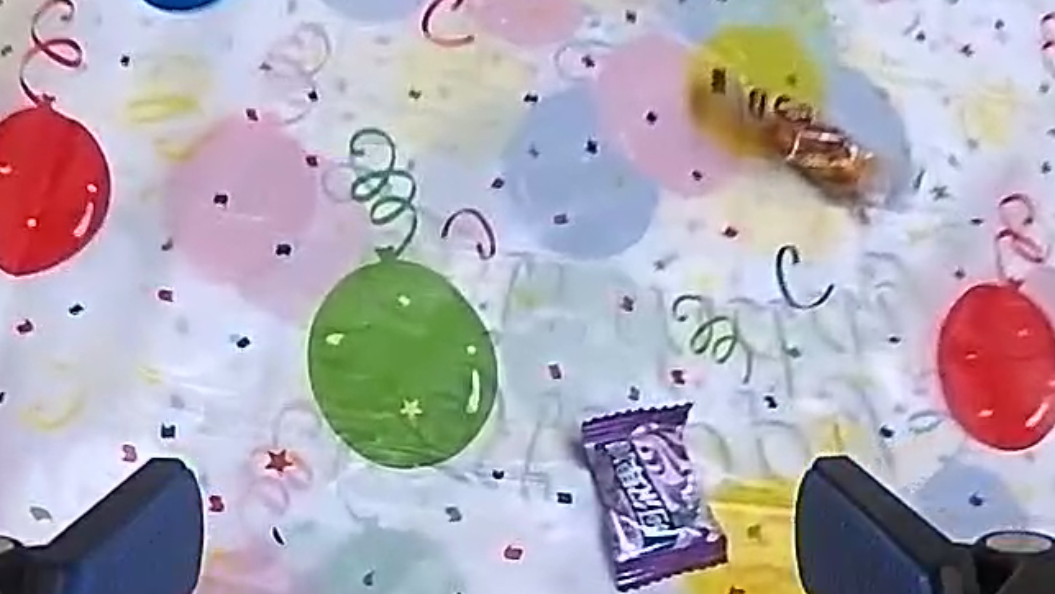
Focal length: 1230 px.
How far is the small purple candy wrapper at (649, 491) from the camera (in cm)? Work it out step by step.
Actual size ≈ 3.9 cm
Edge pixels: (627, 410), (673, 574)
Apparent size = √((673 - 627)² + (574 - 410)²) = 170 px
Distance from the camera = focal length · actual size / apparent size = 1230 · 3.9 / 170 = 28.2 cm
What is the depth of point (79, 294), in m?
0.277
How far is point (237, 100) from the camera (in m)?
0.313
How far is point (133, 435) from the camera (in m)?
0.262
